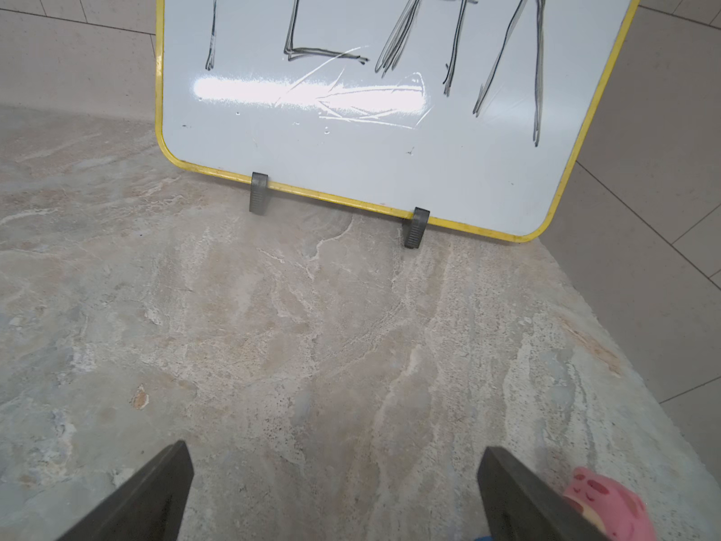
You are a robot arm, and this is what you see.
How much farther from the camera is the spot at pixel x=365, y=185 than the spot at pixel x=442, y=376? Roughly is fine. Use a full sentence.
Compared with the spot at pixel x=442, y=376, the spot at pixel x=365, y=185 is farther from the lens by 7 centimeters.
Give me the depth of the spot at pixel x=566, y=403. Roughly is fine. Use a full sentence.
The picture puts the spot at pixel x=566, y=403 at a depth of 22 centimeters.
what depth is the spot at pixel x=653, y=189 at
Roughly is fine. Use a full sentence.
The distance between the lens and the spot at pixel x=653, y=189 is 32 centimeters.
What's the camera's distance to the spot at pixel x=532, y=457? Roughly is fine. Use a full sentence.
Measured from the camera, the spot at pixel x=532, y=457 is 18 centimeters away.
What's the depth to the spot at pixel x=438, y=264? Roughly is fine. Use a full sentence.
The spot at pixel x=438, y=264 sits 28 centimeters from the camera.
